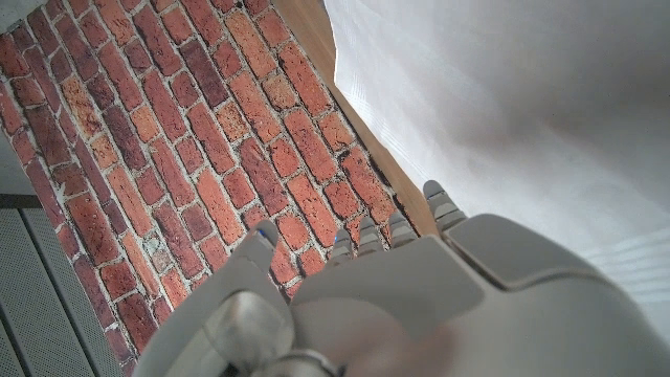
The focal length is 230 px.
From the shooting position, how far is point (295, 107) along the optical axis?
57.9 cm

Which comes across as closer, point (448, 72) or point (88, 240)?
point (448, 72)

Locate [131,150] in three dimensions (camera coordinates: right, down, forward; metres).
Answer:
(-0.530, -0.108, 0.622)

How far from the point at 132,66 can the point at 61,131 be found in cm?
27.2

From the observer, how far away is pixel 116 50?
0.63m

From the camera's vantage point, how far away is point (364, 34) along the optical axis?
0.24 metres

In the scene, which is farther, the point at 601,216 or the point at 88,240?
the point at 88,240

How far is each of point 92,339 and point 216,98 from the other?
122.5 centimetres

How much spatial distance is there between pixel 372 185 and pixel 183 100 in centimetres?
52.6

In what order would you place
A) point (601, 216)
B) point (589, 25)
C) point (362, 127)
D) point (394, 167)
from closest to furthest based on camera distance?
point (589, 25), point (601, 216), point (394, 167), point (362, 127)

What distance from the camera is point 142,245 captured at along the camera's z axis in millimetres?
615

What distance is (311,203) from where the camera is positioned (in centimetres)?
56.5

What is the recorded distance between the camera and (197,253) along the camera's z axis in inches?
23.32

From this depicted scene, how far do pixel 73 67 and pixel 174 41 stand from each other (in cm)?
30.8

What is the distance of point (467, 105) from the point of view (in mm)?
166

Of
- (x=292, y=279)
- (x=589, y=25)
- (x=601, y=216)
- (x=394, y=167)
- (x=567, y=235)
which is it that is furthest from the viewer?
(x=292, y=279)

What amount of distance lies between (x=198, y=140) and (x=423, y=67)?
23.02 inches

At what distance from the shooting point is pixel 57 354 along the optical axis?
1023 millimetres

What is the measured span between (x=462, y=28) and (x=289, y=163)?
0.47 metres

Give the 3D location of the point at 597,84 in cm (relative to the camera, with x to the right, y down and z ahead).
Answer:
(10.6, -4.0, 9.3)

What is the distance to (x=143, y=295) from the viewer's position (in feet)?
2.04

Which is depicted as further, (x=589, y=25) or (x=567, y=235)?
(x=567, y=235)

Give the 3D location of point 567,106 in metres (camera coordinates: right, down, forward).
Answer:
(0.109, -0.037, 0.107)
